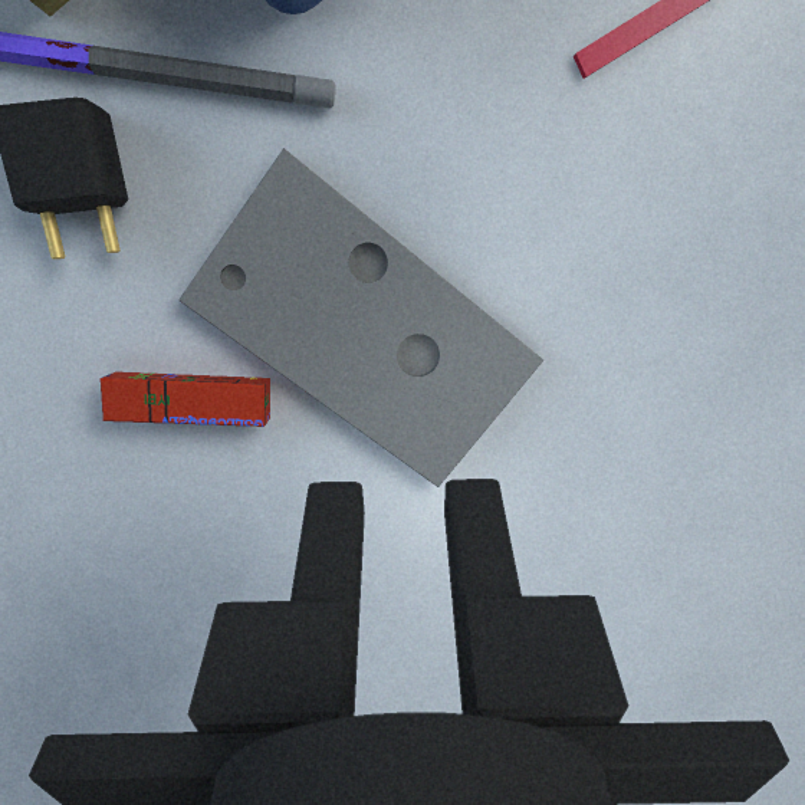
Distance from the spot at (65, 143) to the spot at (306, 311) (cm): 9.1 cm
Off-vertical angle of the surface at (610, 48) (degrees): 89°
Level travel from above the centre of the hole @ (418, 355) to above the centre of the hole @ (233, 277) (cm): 7.3 cm
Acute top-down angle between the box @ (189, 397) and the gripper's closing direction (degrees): 4°
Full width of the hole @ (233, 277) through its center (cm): 0.9 cm
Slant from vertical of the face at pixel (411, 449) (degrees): 90°
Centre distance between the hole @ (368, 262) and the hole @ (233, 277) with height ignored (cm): 4.9 cm
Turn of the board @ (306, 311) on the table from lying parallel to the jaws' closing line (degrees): 39°
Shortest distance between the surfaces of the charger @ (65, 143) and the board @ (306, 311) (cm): 2.5 cm
